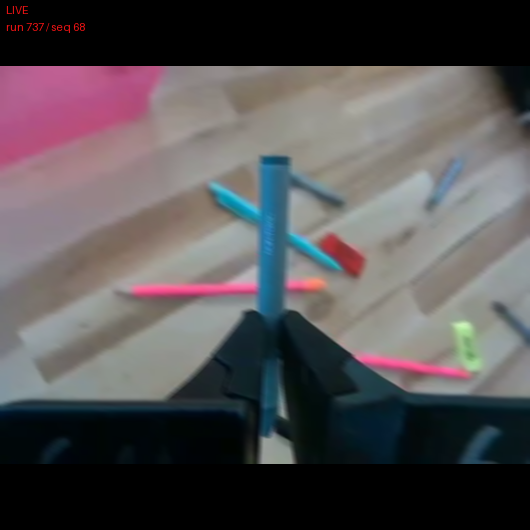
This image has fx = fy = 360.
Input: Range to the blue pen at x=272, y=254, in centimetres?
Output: 9.7 centimetres
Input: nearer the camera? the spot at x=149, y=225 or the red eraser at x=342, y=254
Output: the spot at x=149, y=225
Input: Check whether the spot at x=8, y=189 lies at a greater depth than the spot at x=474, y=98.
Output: no
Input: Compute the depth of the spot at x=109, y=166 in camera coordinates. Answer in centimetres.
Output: 29.3 centimetres
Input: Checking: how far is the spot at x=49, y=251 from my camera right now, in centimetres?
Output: 26.5 centimetres
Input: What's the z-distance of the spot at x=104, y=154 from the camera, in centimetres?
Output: 29.4 centimetres
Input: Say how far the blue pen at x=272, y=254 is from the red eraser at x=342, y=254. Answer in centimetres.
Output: 26.6 centimetres
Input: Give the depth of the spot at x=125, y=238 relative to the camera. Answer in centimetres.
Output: 28.7 centimetres
